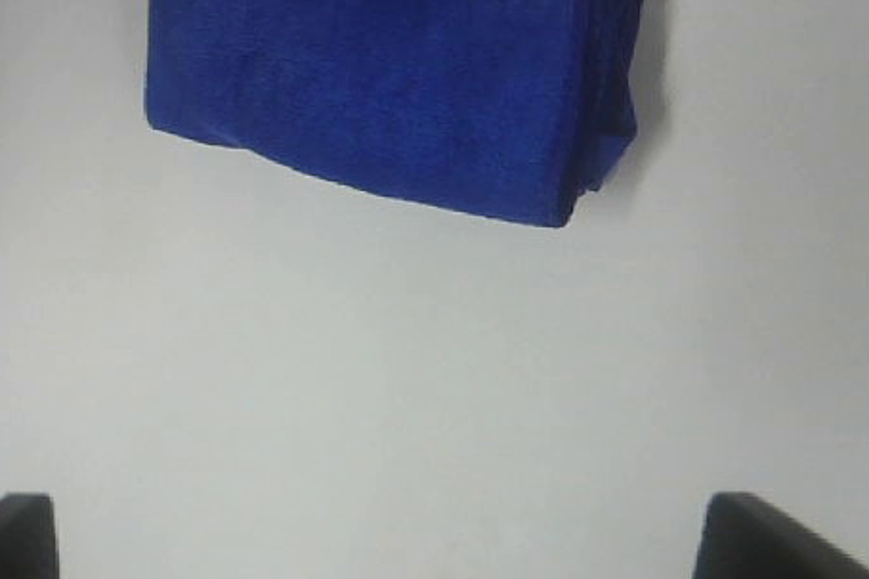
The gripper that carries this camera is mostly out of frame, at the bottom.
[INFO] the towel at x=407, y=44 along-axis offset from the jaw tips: 18.8 cm.
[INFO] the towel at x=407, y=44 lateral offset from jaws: Right 1.3 cm.
